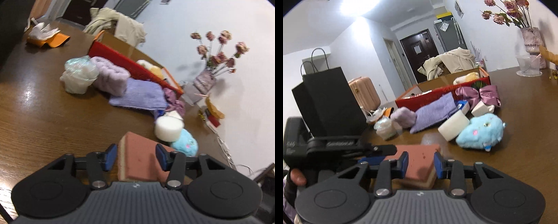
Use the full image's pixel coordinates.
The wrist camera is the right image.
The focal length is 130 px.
> From the spot at (363,168), how far is the purple bow at (480,94) in cm? Reply in plain English.
Approximately 30.6 cm.
> Need to know the nearer one: the purple bow at (480,94) or the spot at (363,168). Reply in plain English.
The spot at (363,168), I think.
> Is the black paper bag at (329,101) at less than 30 cm from the camera? Return a boolean.
false
> distance from the spot at (403,85) to the black paper bag at (329,101) in cm? Reply in plain English.
It's about 349.8 cm.
> Depth of the spot at (325,132) from the viewer in cm? Reply in plain English.
Roughly 35.3 cm.
> Any idea how far the spot at (423,43) is from the spot at (325,132) in cm? Reply in plain English.
The distance is about 482.3 cm.
> Which of the spot at (419,62) and the spot at (403,85) is at the greater distance from the camera? Reply in plain English.
It would be the spot at (419,62).
> Can you tell me whether the spot at (423,43) or the spot at (435,111) is closer to the camera? Reply in plain English.
The spot at (435,111) sits closer.
